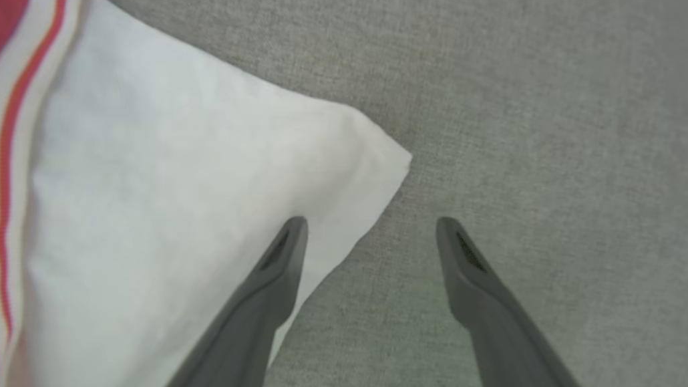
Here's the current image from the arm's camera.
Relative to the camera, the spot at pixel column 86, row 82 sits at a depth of 4.3 inches.
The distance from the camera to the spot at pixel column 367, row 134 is 4.7 inches.
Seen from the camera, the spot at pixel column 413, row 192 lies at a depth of 4.8 inches.
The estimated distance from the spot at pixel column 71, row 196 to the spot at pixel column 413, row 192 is 4.6 inches.
